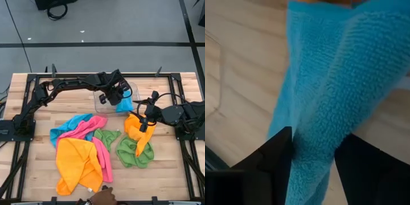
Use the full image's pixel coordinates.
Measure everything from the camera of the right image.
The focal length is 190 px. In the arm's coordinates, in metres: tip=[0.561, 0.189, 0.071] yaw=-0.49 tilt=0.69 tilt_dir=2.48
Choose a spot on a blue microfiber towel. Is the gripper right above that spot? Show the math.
Blue microfiber towel: at (344, 74)
Spot straight below the gripper: (316, 136)
Offset right in the image ≈ 0.020 m
Offset up in the image ≈ 0.038 m
Image right, in the arm's axes = (cos(yaw), sin(yaw)) = (cos(-0.49), sin(-0.49)) = (0.882, -0.471)
Image up, in the arm's axes = (-sin(yaw), cos(yaw)) = (0.471, 0.882)
Move = offset right · image right + offset up · image up = 0.020 · (0.882, -0.471) + 0.038 · (0.471, 0.882) = (0.036, 0.024) m
Target = tip + move = (0.561, 0.189) + (0.036, 0.024) = (0.597, 0.213) m
Distance to move = √(0.036² + 0.024²) = 0.043 m
Lined up (within 0.02 m)? 0.043 ≥ 0.02, so no
